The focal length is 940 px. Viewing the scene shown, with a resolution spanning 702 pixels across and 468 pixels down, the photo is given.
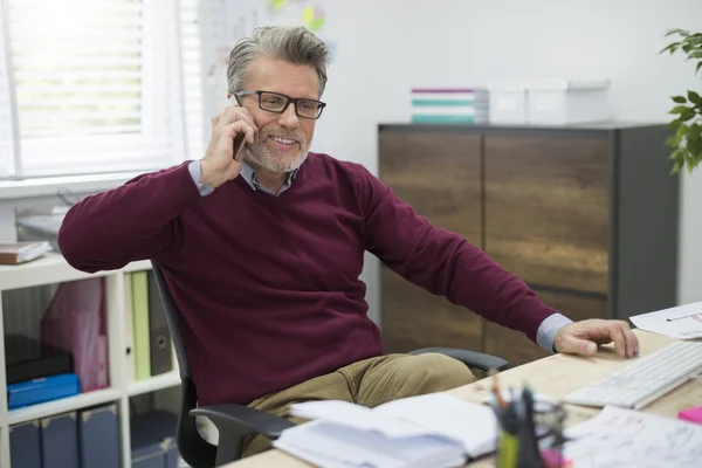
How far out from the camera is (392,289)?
3994mm

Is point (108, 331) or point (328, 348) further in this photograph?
point (108, 331)

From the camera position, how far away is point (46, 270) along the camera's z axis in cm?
287

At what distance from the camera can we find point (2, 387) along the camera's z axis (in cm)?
278

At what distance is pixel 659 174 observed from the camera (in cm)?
337

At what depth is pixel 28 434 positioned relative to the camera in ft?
9.47

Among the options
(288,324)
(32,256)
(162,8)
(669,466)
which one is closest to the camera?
(669,466)

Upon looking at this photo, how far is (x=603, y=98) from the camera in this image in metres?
3.52

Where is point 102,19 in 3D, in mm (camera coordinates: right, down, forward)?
(-927, -801, 3521)

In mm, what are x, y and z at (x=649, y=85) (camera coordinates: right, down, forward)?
(1105, -547, 3490)

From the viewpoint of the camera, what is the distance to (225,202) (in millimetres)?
2053

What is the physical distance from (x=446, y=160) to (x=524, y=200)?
38 cm

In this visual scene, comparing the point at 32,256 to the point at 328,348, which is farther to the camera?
the point at 32,256

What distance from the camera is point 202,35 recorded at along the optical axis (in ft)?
12.2

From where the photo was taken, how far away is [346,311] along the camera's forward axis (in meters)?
2.17

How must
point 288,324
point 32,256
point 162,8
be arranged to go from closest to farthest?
point 288,324 → point 32,256 → point 162,8

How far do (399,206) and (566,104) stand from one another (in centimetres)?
130

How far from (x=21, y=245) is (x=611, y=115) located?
2.18 meters

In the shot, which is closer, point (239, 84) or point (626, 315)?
point (239, 84)

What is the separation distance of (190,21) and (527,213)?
1.50 meters

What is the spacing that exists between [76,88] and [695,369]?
99.9 inches

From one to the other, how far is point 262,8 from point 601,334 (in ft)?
8.19

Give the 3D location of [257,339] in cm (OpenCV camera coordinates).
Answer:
(-20, 23, 202)
